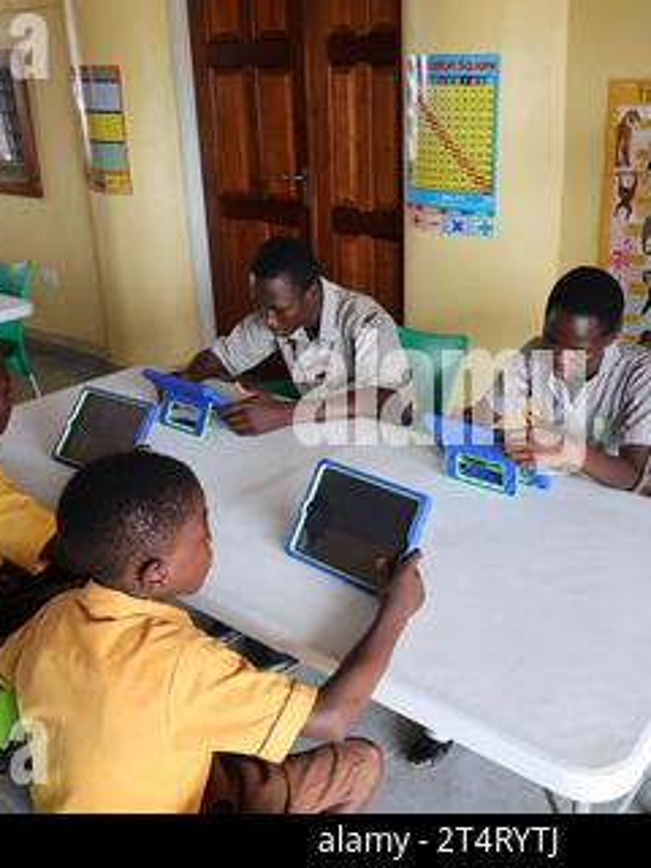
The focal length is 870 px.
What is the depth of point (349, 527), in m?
1.413
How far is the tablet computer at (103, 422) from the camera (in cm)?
185.4
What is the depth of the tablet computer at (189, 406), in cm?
198.4
